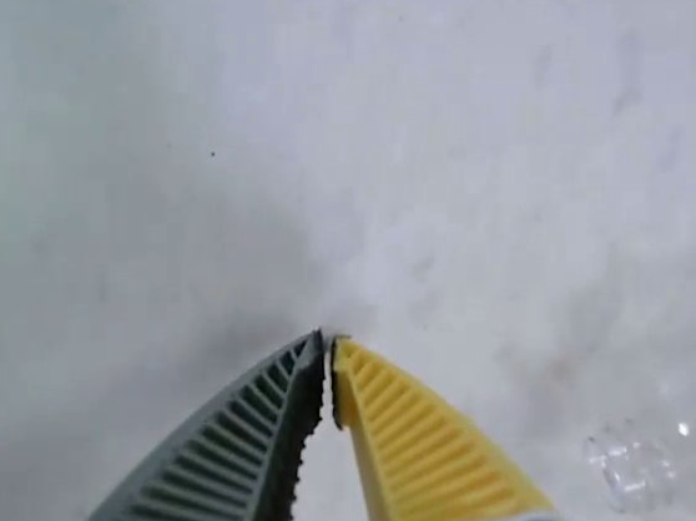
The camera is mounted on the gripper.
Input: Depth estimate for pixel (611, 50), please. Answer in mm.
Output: 161mm
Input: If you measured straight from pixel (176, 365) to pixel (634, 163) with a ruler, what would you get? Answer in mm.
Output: 140mm
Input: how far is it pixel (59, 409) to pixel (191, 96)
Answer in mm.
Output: 90mm
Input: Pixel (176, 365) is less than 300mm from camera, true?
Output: Yes
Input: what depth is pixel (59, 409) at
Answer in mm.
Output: 150mm
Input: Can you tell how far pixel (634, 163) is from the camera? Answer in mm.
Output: 161mm
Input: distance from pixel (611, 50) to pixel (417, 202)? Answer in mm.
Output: 71mm
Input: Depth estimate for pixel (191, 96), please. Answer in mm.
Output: 153mm
